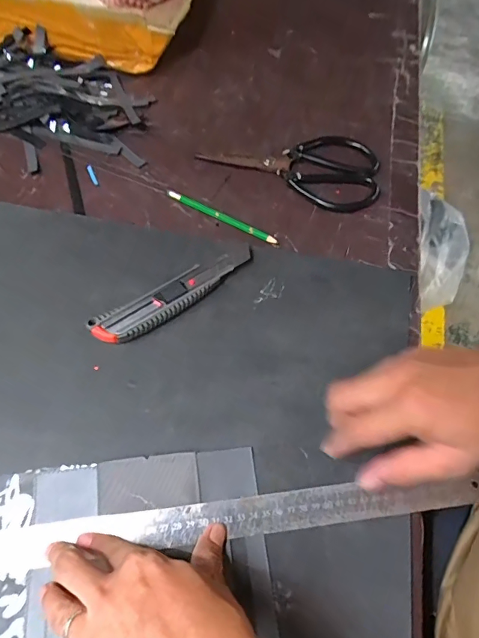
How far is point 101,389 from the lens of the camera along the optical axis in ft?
1.247

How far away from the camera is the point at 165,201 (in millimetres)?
494

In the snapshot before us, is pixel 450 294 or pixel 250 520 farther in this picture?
pixel 450 294

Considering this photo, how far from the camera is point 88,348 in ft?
1.307

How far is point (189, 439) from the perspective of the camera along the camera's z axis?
1.175 ft

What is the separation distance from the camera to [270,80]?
1.979ft

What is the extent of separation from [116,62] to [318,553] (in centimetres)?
62.9

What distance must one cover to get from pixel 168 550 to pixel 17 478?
134mm

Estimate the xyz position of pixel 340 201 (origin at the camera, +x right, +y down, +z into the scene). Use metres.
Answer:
(0.116, -0.135, 0.502)

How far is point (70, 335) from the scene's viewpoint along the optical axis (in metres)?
0.403

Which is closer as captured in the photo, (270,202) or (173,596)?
(173,596)

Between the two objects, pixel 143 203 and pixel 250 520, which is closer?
pixel 250 520

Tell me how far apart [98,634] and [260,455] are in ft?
0.557

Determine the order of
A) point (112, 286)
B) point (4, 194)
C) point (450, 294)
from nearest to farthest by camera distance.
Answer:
point (112, 286)
point (4, 194)
point (450, 294)

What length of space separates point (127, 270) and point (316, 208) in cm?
22.4

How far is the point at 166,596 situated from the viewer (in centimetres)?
23.3

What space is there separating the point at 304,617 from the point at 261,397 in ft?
0.542

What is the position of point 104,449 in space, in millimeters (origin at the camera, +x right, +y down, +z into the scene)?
(-111, 107, 352)

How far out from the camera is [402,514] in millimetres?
342

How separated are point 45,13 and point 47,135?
158 millimetres

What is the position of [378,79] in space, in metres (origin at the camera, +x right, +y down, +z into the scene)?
(0.198, -0.342, 0.627)

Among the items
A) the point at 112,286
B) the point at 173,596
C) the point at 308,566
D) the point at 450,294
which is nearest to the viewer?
the point at 173,596

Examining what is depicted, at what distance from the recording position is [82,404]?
37.2cm
